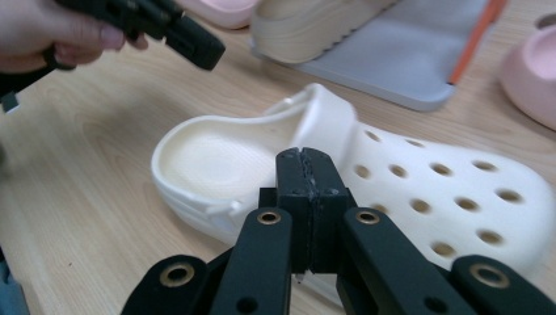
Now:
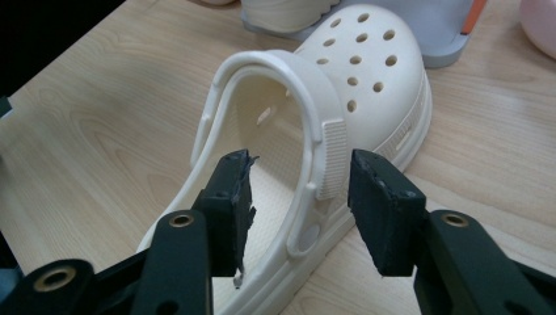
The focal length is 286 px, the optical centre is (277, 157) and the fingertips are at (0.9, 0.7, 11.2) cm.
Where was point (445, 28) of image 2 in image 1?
[434, 76]
